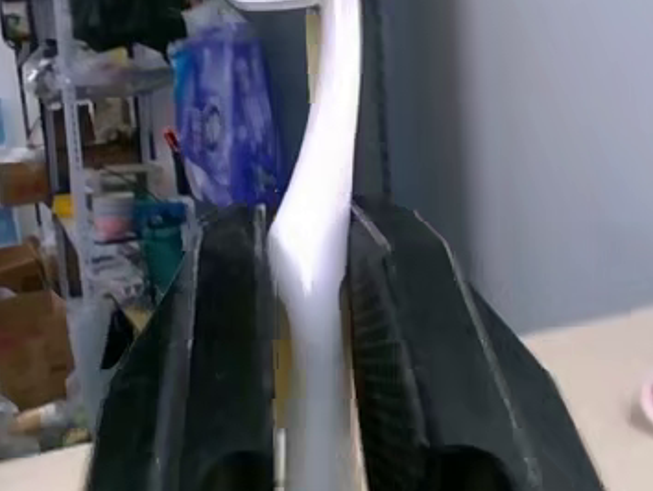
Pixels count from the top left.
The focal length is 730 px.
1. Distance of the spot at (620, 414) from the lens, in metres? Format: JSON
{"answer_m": 0.520}
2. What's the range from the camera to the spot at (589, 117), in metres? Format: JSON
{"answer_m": 0.892}
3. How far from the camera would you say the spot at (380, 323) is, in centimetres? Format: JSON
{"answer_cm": 7.1}
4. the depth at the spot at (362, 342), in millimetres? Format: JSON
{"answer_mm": 79}
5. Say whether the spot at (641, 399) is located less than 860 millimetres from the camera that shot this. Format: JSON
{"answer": true}
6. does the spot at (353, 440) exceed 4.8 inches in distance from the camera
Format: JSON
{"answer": false}
